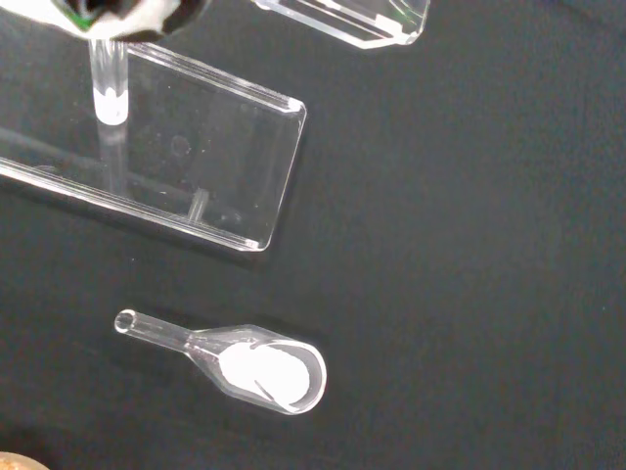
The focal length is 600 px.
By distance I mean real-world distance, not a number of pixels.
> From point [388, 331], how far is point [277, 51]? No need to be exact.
18 cm
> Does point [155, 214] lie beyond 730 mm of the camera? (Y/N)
N
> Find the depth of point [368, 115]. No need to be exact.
37 cm
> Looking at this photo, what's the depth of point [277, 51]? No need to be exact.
37 cm
